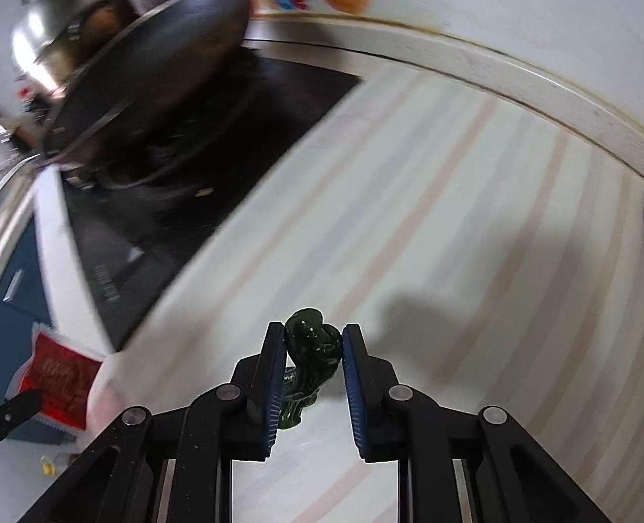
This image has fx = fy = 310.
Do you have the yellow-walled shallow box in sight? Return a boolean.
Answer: false
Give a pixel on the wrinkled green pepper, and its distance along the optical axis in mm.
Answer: [311, 360], 118 millimetres
